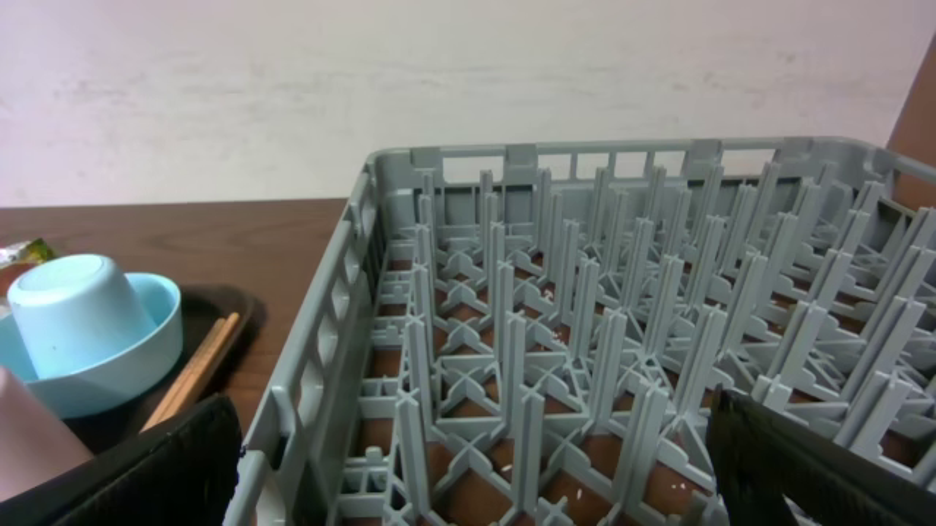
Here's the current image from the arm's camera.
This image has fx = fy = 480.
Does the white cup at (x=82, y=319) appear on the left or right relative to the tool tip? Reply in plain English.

With the gripper as reference, the white cup at (x=82, y=319) sits to the left.

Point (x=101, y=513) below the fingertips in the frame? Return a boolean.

True.

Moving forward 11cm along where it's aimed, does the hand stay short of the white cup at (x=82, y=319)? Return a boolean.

true

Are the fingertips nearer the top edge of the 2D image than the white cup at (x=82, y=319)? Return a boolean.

False.

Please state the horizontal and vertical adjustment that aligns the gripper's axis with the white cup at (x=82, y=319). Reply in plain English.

The alignment correction needed for the white cup at (x=82, y=319) in the tool frame is 23.4cm to the left and 8.0cm down.

